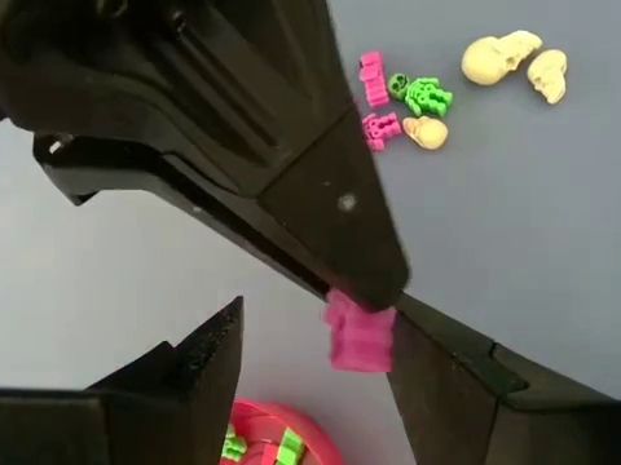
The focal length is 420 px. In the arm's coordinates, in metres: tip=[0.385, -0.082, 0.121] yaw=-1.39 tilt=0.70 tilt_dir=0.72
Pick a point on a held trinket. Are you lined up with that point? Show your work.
Held trinket: at (359, 332)
Spot straight below the gripper: (378, 323)
Gap right in the picture ≈ 0.018 m (as if seen from straight overhead; perspective puts the point's pixel left of the landing spot)
Gap up in the picture ≈ -0.006 m
Picture right, in the arm's axes = (cos(yaw), sin(yaw)) = (cos(-1.39), sin(-1.39)) = (0.180, -0.984)
Picture up, in the arm's axes = (-sin(yaw), cos(yaw)) = (0.984, 0.180)
Move = gap right × picture right + gap up × picture up = 0.018 × (0.180, -0.984) + (-0.006) × (0.984, 0.180) = (-0.003, -0.019) m
New position = tip + move = (0.385, -0.082) + (-0.003, -0.019) = (0.382, -0.101) m
Length of the move = √((-0.003)² + (-0.019)²) = 0.019 m
Lined up (within 0.02 m)? 0.019 < 0.02, so yes
